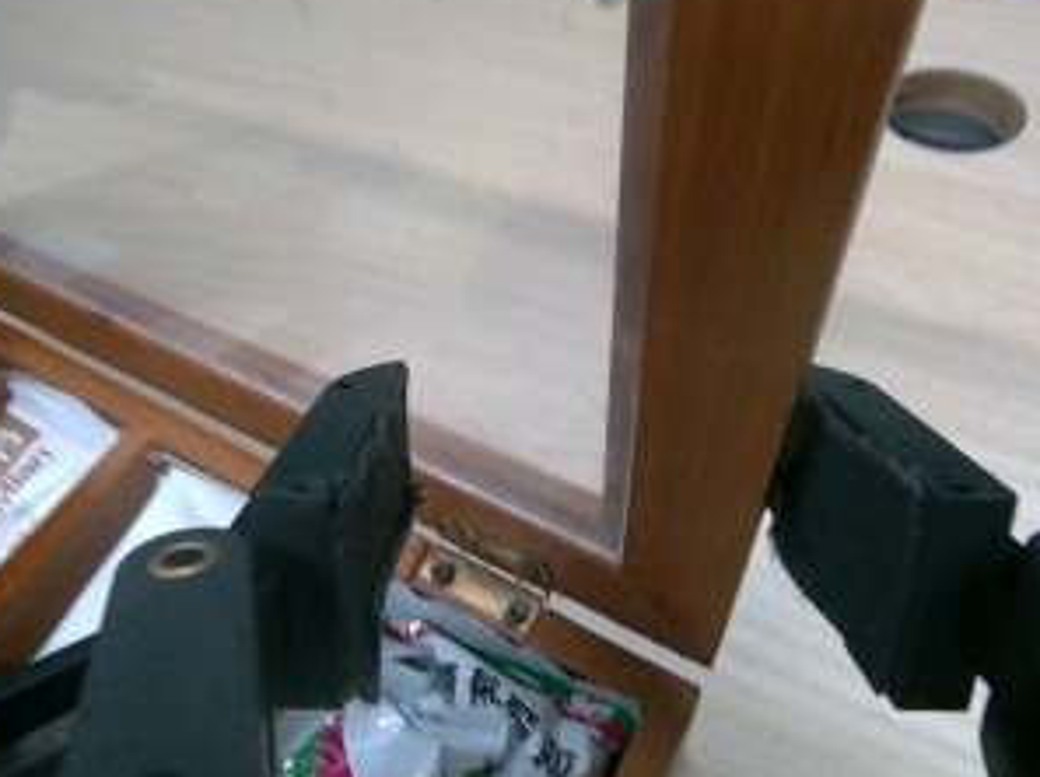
estimated depth of the metal latch at (477, 572) ... 14.2 centimetres
the metal latch at (477, 572) width (real) ... 1.2 centimetres
